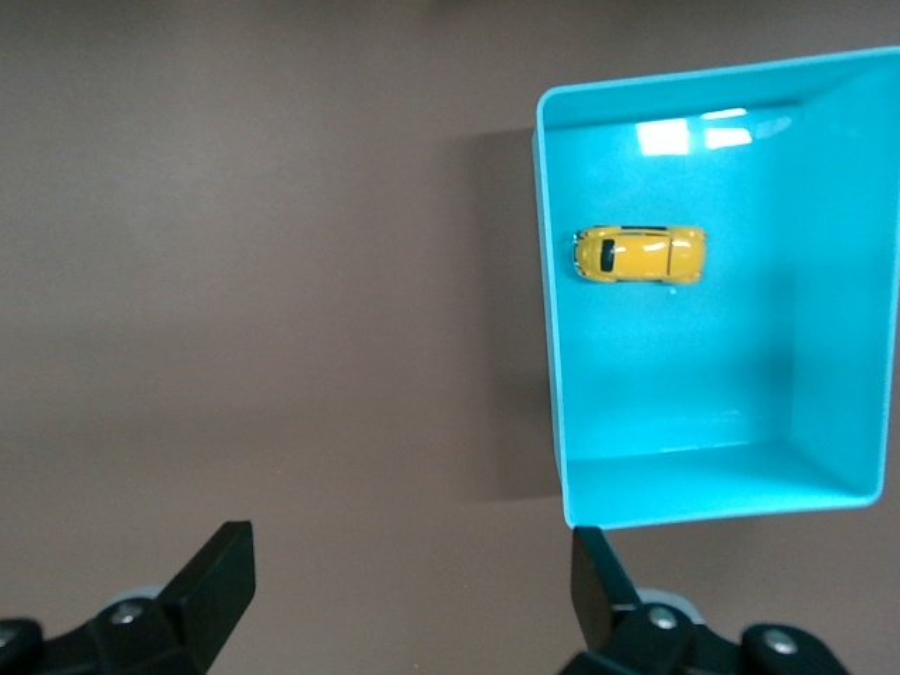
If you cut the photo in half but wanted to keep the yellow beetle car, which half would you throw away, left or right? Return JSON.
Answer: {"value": "left"}
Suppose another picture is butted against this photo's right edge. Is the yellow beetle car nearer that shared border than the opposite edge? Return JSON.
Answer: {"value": "yes"}
